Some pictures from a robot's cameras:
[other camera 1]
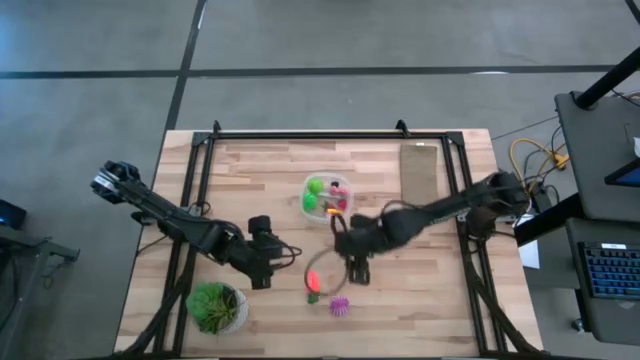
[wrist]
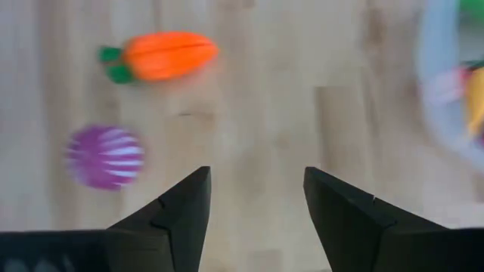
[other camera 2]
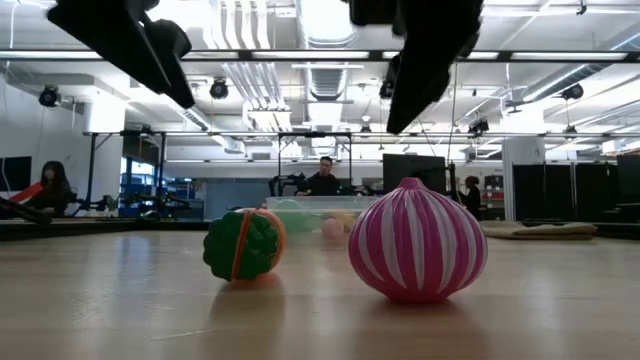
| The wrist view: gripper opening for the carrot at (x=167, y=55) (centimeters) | 3.7 |
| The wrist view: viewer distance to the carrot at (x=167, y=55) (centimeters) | 19.5 |
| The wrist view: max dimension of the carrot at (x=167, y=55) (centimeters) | 9.4 |
